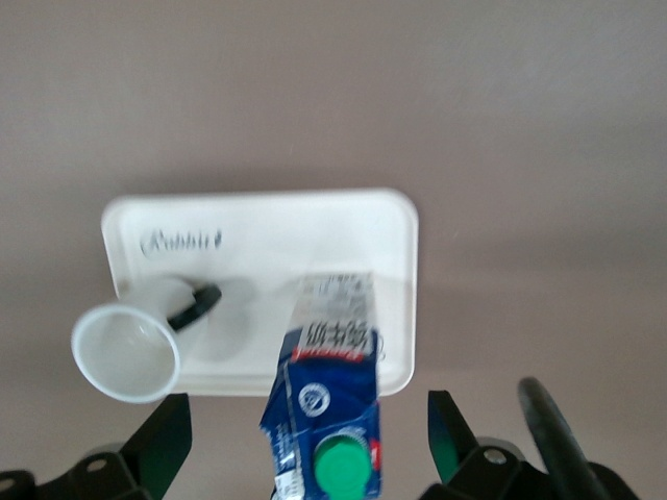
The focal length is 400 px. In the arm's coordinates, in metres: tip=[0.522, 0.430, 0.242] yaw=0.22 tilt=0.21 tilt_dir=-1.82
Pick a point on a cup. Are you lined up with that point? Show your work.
Cup: at (132, 341)
Going straight down, the gripper lands at: (345, 240)
Offset right in the image ≈ -0.213 m
Offset up in the image ≈ -0.098 m
Image right, in the arm's axes = (cos(yaw), sin(yaw)) = (cos(0.22), sin(0.22)) = (0.976, 0.218)
Image up, in the arm's axes = (-sin(yaw), cos(yaw)) = (-0.218, 0.976)
Move = offset right × image right + offset up × image up = -0.213 × (0.976, 0.218) + (-0.098) × (-0.218, 0.976) = (-0.187, -0.142) m
Target = tip + move = (0.522, 0.430) + (-0.187, -0.142) = (0.335, 0.288) m
Length of the move = √((-0.187)² + (-0.142)²) = 0.235 m
Lined up (within 0.02 m)? 0.235 ≥ 0.02, so no
